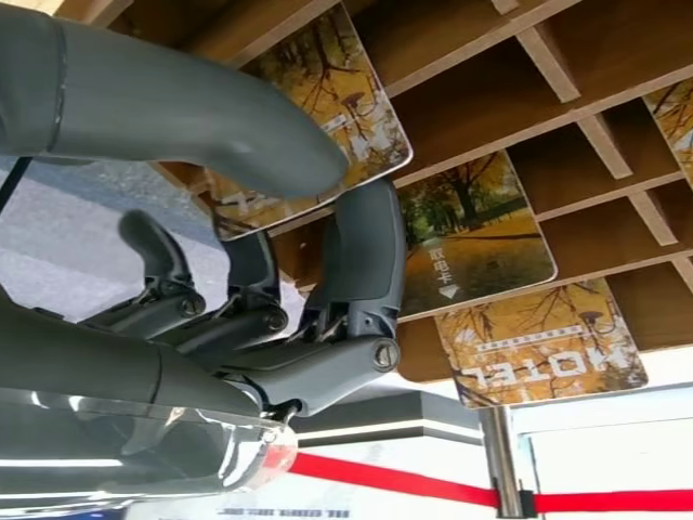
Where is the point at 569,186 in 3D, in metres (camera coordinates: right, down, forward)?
(0.067, -0.022, 0.148)

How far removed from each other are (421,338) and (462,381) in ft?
0.085

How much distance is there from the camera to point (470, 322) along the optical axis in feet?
0.581

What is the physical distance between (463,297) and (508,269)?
0.60 inches

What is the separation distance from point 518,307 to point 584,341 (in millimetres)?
23

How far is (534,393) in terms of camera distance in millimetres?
162

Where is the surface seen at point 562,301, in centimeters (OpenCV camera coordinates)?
(7.6, 1.5, 17.0)

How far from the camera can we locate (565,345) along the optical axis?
16.4cm

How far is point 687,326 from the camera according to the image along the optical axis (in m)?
0.162

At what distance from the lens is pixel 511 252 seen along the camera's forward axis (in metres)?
0.144

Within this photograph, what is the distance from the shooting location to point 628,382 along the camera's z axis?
0.154 metres

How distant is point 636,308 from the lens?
170mm

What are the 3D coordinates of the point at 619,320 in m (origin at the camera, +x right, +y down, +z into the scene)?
(0.091, 0.020, 0.163)

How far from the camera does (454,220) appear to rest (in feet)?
0.503

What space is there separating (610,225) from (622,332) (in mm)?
36

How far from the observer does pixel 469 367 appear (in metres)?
0.173
